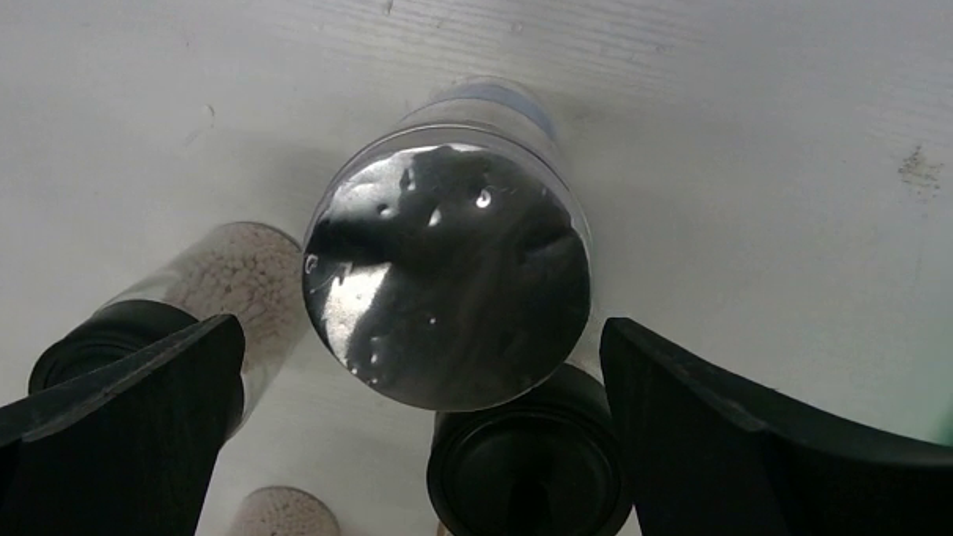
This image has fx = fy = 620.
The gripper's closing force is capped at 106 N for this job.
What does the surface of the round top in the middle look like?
Shiny, with small dents
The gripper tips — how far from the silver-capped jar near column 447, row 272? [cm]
3.8 cm from the fingertips.
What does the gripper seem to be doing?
Reaching for a container
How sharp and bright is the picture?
It is a bit soft and dim, with bright reflections on the shiny lid.
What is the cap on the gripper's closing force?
The closing force is capped at 106 N.
